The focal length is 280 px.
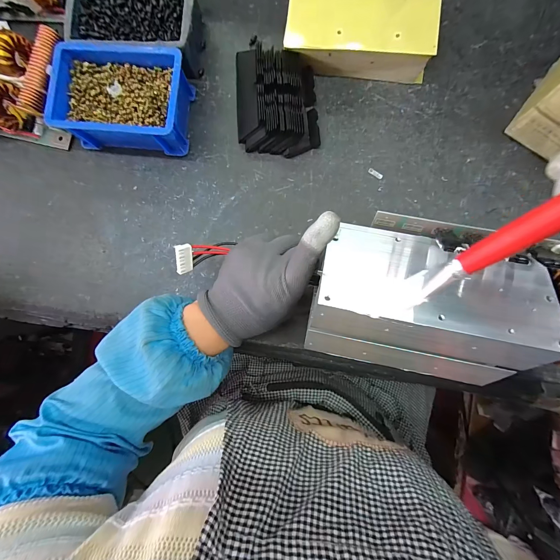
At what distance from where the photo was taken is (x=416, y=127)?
343mm

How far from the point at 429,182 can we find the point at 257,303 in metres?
0.26

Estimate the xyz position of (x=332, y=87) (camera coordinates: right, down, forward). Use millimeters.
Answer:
(67, -245, 353)

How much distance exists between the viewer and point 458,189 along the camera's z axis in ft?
1.09

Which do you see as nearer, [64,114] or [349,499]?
[349,499]

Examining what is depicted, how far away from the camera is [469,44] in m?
0.35

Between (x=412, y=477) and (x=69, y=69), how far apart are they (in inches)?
21.50

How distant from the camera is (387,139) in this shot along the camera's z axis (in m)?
0.34

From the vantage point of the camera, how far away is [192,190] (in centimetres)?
35.2

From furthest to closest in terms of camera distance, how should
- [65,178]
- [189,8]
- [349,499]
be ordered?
[65,178] > [189,8] > [349,499]

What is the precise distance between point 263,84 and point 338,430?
1.268 ft

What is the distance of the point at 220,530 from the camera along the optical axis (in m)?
0.16

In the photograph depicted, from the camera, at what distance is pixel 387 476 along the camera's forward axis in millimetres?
219

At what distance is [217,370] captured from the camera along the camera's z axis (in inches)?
11.12

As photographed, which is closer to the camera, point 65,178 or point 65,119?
point 65,119

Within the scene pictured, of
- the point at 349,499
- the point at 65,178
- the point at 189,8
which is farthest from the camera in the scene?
the point at 65,178

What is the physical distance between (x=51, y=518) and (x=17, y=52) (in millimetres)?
486

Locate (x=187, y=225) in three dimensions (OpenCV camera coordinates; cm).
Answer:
(-11.5, -6.7, 34.6)

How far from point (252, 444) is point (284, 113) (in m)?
0.34

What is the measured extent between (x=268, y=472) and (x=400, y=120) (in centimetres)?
40.0

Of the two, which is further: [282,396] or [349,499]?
[282,396]

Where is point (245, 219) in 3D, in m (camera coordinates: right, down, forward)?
(-0.043, -0.075, 0.344)

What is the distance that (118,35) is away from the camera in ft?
1.07
